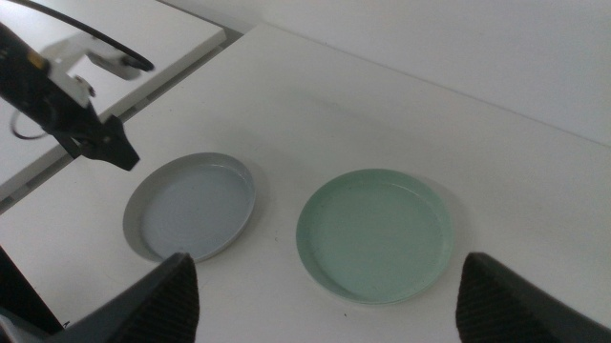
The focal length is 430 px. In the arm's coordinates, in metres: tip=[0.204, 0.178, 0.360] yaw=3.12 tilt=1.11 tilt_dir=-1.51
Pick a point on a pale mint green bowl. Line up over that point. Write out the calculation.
Pale mint green bowl: at (375, 233)
Spot straight below the gripper: below the image
Error right in the image ≈ 0.025 m
Error up in the image ≈ 0.246 m
Image right, in the arm's axes = (cos(yaw), sin(yaw)) = (cos(3.12), sin(3.12)) = (-1.000, 0.022)
Image up, in the arm's axes = (-sin(yaw), cos(yaw)) = (-0.022, -1.000)
Move = error right × image right + error up × image up = 0.025 × (-1.000, 0.022) + 0.246 × (-0.022, -1.000) = (-0.030, -0.245) m
New position = tip + move = (0.204, 0.178) + (-0.030, -0.245) = (0.174, -0.067) m
Distance to move = √((-0.030)² + (-0.245)²) = 0.247 m
Lined up before moving (within 0.02 m)? 0.247 ≥ 0.02, so no
